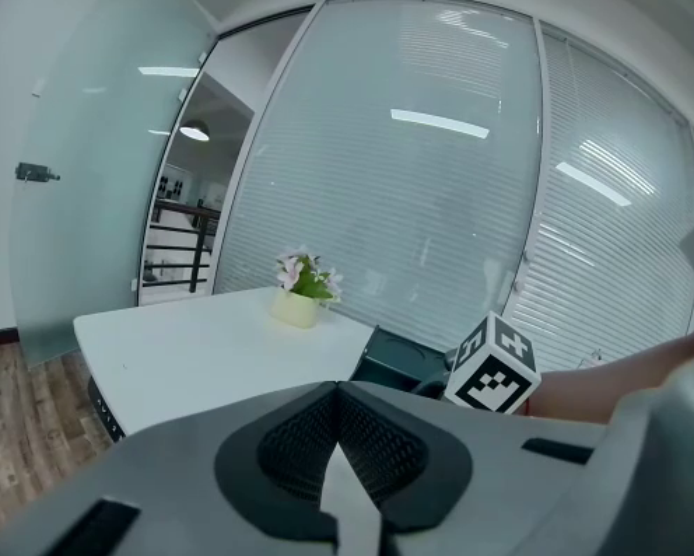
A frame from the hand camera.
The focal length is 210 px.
What's the distance from my viewpoint to pixel <276, 299>, in mm? Roughly is fine. Spell it out.
five hundred twenty-two millimetres
Pixel <309, 367> and pixel <196, 258>: which one is nearer to the camera?
pixel <309, 367>
Guess how far pixel <170, 412> is from the lens. (Unit: mm) Roughly is fine. Spell it out.
one hundred seventy-four millimetres
Say whether pixel <185, 364> is located less than 570 millimetres from the camera that shot this. (Y/N)
Y
How far does the camera sit from pixel <346, 401>, in mm? Roughly is fine. Spell it out.
ninety-five millimetres
How distant is pixel <196, 258> from pixel <295, 282>, in mm? Roughly is fine. Spell it out.
two thousand one hundred twenty-two millimetres
